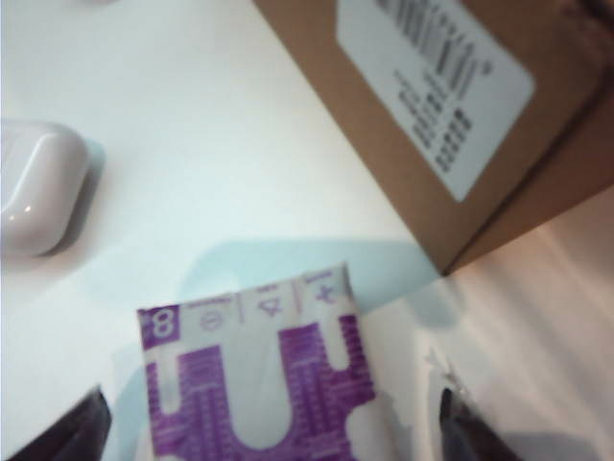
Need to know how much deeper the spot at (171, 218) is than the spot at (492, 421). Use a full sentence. The camera's distance to the spot at (171, 218) is greater than its distance to the spot at (492, 421) by 2.3 centimeters.
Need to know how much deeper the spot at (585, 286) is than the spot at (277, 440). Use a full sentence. The camera's distance to the spot at (585, 286) is greater than its distance to the spot at (277, 440) by 4.6 centimeters.
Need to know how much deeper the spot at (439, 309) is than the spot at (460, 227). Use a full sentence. The camera's distance to the spot at (439, 309) is greater than its distance to the spot at (460, 227) by 2.3 centimeters.
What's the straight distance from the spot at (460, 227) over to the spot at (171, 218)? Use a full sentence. In the real scene, the spot at (460, 227) and the spot at (171, 218) are separated by 8.8 centimeters, point to point.
